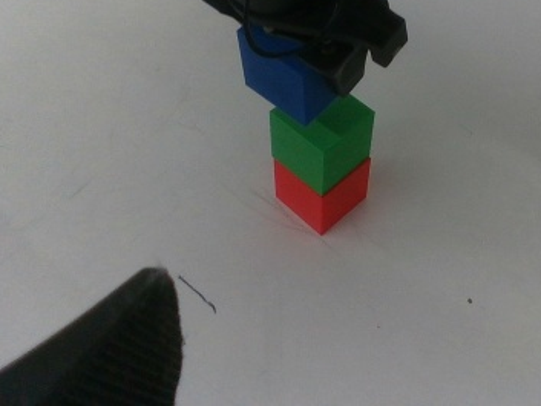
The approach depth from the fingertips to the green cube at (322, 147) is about 0.306 m.
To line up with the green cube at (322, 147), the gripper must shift left.
